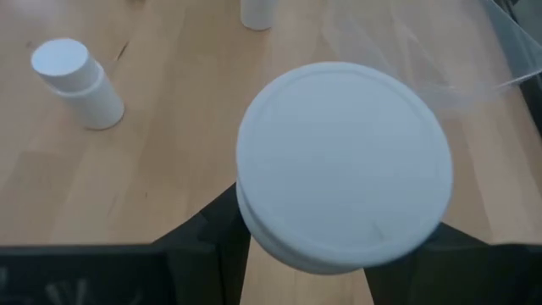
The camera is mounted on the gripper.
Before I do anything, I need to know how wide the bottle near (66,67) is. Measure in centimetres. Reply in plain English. The bottle near (66,67) measures 3.6 centimetres across.
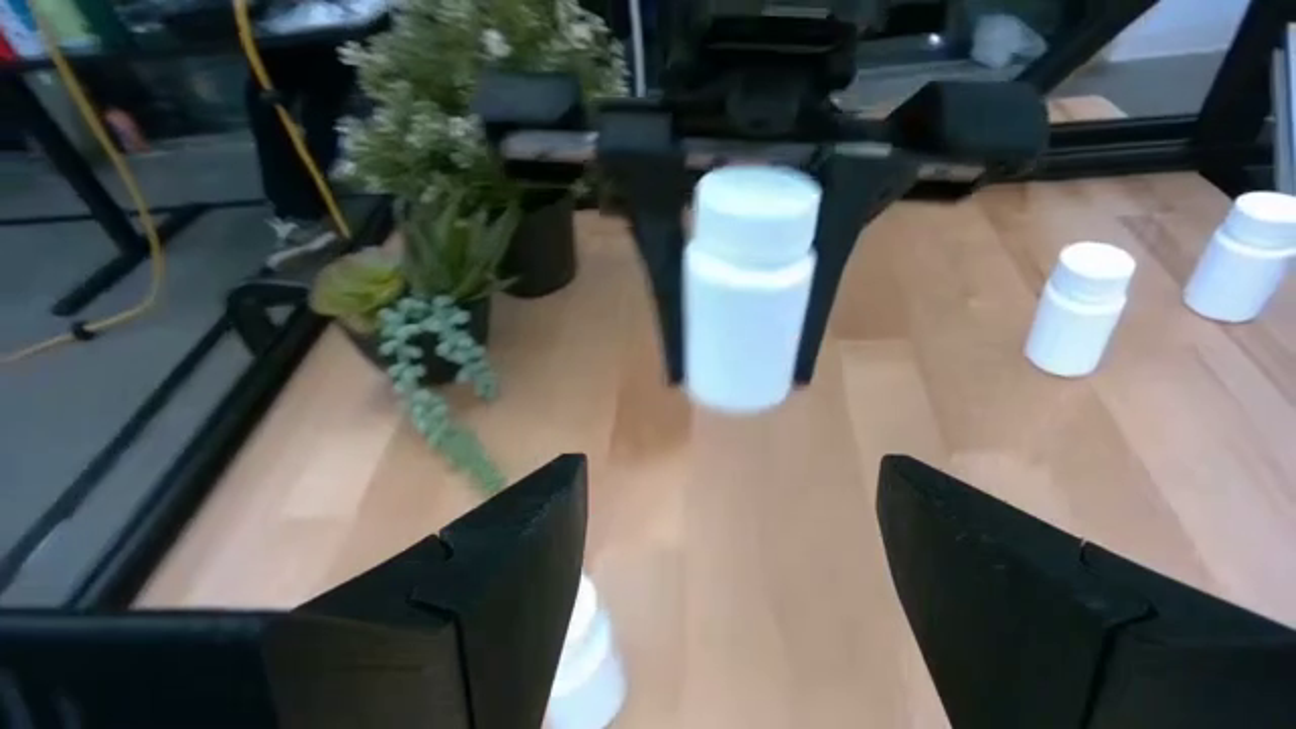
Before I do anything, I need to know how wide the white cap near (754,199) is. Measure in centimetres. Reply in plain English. The white cap near (754,199) measures 3.6 centimetres across.
